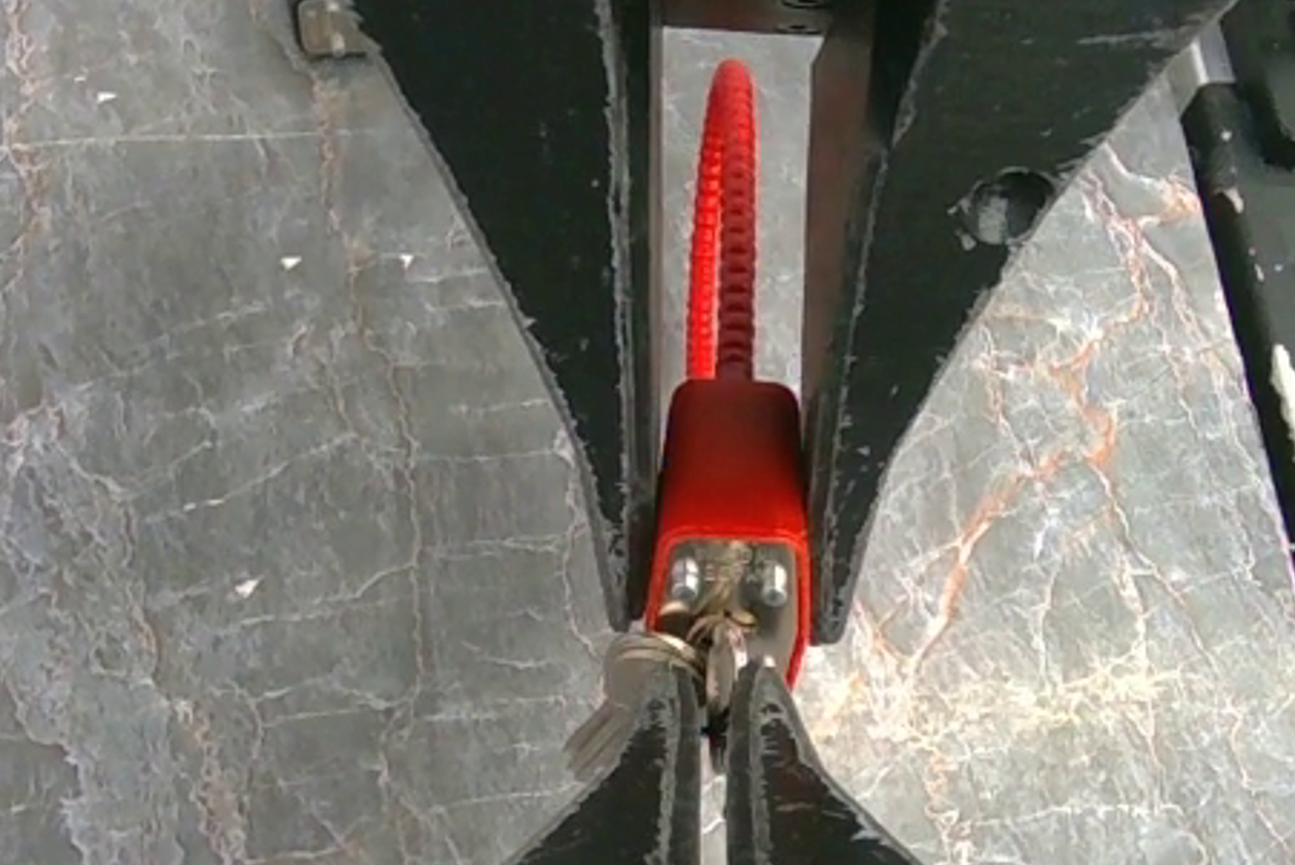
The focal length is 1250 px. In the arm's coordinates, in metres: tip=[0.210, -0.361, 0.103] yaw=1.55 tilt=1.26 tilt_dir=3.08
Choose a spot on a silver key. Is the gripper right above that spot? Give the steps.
Silver key: at (641, 653)
Where the gripper would land: (664, 819)
Offset right in the picture ~ -0.009 m
Offset up in the picture ~ 0.004 m
Picture right, in the arm's axes = (cos(yaw), sin(yaw)) = (cos(1.55), sin(1.55)) = (0.021, 1.000)
Picture up, in the arm's axes = (-sin(yaw), cos(yaw)) = (-1.000, 0.021)
Move = offset right * picture right + offset up * picture up = -0.009 * (0.021, 1.000) + 0.004 * (-1.000, 0.021) = (-0.004, -0.009) m
Target = tip + move = (0.210, -0.361) + (-0.004, -0.009) = (0.206, -0.370) m
Distance to move = sqrt((-0.004)**2 + (-0.009)**2) = 0.010 m
Lined up (within 0.02 m)? 0.010 < 0.02, so yes
